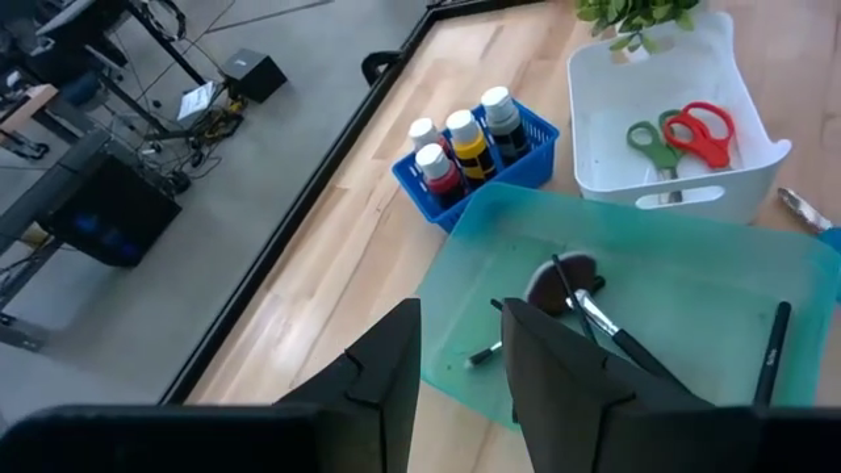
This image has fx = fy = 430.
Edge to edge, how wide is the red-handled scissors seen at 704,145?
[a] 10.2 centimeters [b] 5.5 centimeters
b

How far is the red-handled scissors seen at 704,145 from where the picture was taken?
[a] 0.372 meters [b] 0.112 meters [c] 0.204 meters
a

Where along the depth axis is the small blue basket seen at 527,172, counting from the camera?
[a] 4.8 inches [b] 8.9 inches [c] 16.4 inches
c

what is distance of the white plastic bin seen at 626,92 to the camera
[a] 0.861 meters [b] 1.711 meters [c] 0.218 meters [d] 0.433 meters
d

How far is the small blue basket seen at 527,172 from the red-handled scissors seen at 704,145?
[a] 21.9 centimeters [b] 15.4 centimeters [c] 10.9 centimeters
b

